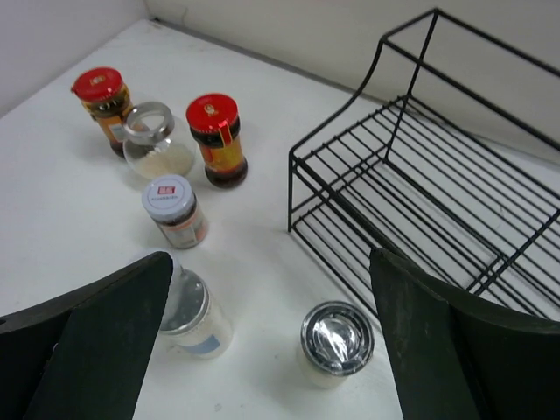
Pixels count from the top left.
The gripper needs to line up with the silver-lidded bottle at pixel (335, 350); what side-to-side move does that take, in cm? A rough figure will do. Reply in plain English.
Close to 5 centimetres to the right.
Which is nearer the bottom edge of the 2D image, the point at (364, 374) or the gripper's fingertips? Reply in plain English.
The point at (364, 374) is nearer the bottom of the 2D image than the gripper's fingertips.
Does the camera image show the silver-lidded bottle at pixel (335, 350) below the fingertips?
Yes.
